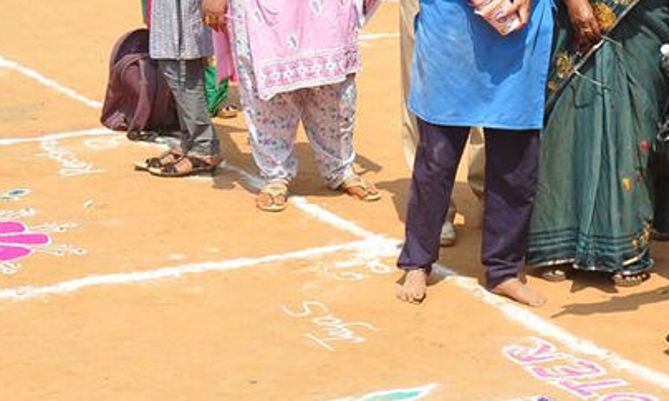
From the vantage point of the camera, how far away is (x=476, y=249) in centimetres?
603

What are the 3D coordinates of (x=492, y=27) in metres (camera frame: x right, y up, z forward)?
(0.51, 0.56, 5.08)

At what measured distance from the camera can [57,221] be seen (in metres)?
6.26

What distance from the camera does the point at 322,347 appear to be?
16.2 feet

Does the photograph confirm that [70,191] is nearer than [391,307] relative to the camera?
No

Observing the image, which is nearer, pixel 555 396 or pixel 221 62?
pixel 555 396

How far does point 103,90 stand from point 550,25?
419 centimetres

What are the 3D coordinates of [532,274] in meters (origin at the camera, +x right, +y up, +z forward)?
(0.72, -0.27, 5.72)

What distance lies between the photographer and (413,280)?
535 centimetres

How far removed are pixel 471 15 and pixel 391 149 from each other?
8.45 ft

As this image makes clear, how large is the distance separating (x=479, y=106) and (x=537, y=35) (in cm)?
30

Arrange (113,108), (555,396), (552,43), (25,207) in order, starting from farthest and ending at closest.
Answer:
(113,108)
(25,207)
(552,43)
(555,396)

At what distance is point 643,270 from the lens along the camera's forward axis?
5608mm

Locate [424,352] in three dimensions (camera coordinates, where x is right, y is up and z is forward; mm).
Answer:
(280, -472, 4884)

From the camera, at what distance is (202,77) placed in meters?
6.98

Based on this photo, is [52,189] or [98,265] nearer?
[98,265]

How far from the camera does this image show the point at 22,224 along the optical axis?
620 cm

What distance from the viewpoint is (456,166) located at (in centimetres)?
535

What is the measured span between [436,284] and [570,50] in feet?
3.11

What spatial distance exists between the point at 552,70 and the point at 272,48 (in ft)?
4.23

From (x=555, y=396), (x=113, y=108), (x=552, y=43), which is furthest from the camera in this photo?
(x=113, y=108)

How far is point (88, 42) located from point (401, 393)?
6323 mm

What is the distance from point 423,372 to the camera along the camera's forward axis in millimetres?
4712
